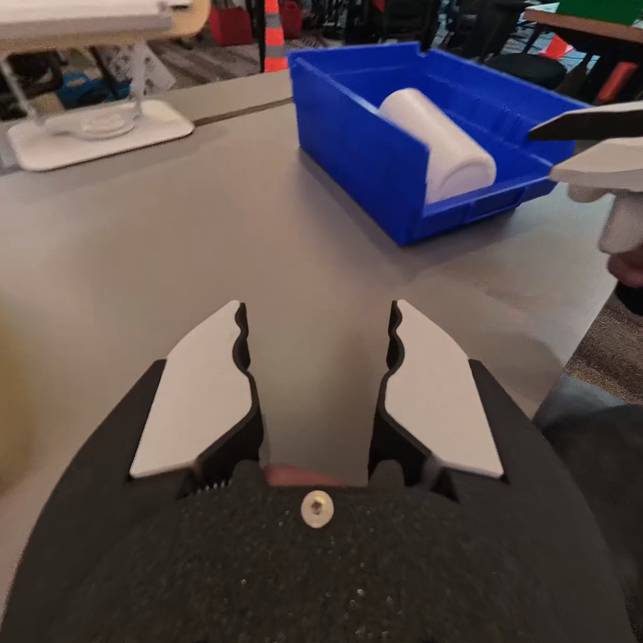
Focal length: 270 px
Am I right that the point at [382, 243] is closer to the camera than the point at [33, 144], or not? Answer yes or no.
yes
Am I right that the point at [411, 466] is closer to the camera than the point at [431, 540], or not? Answer yes or no.
no
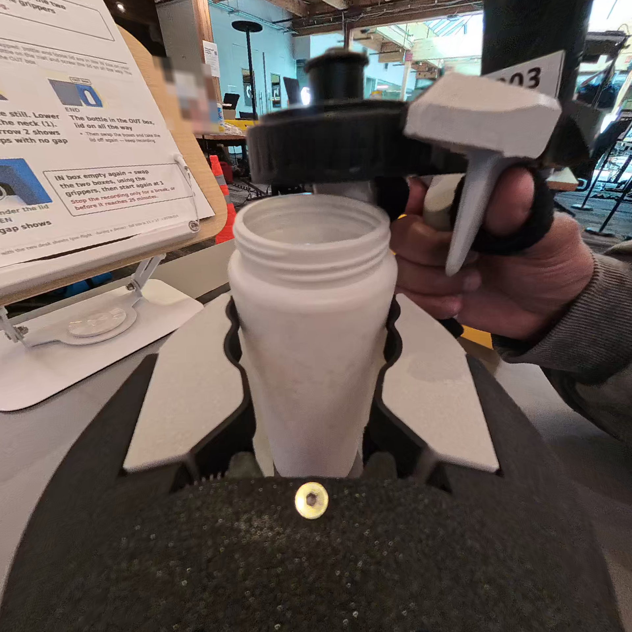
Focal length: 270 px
Am I right that the point at [280, 458] is closer to the camera than the point at [280, 304], or not? Answer yes or no.
no
Am I right that the point at [599, 74] is closer to the camera than the point at [298, 473], or not? Answer yes or no.
no
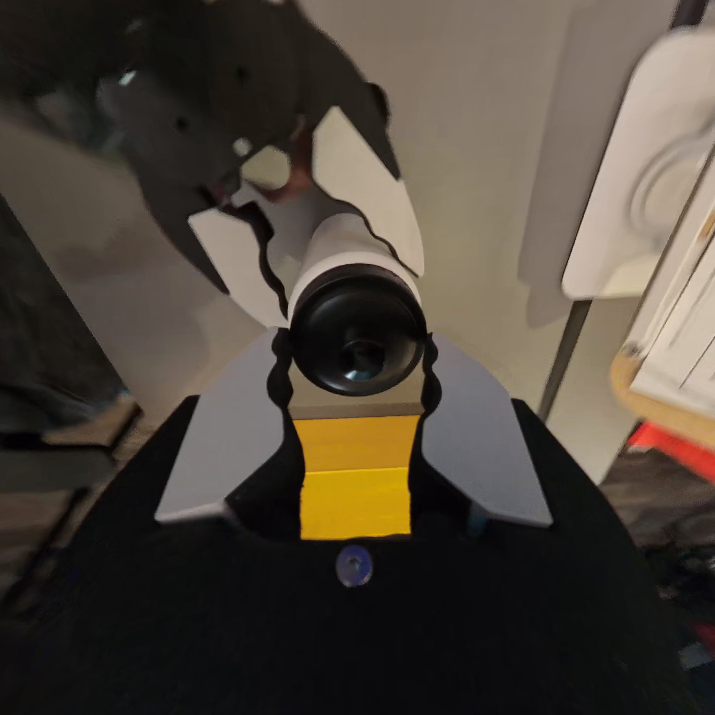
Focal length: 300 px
Am I right that the point at [607, 361] is closer to the camera than the point at [665, 206], or not? Answer yes or no.
no
Am I right that the point at [684, 441] is closer to the camera than the point at [712, 691], or not? Answer yes or no.
yes
